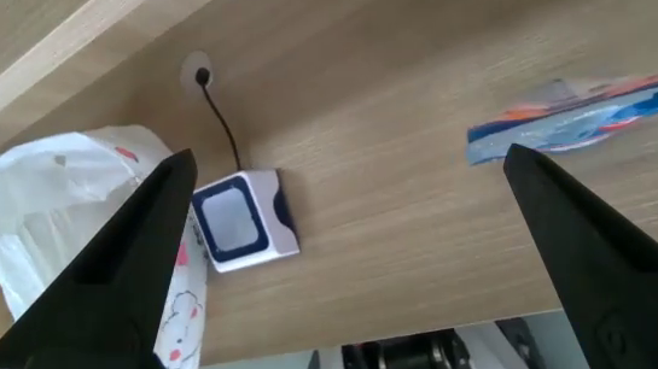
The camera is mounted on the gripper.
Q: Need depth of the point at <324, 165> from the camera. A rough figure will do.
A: 0.45 m
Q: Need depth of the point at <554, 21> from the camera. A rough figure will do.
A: 0.36 m
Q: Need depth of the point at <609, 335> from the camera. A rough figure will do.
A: 0.08 m
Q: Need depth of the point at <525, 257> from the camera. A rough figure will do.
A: 0.37 m
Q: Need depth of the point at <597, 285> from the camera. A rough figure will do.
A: 0.08 m
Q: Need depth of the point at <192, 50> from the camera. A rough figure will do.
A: 0.54 m
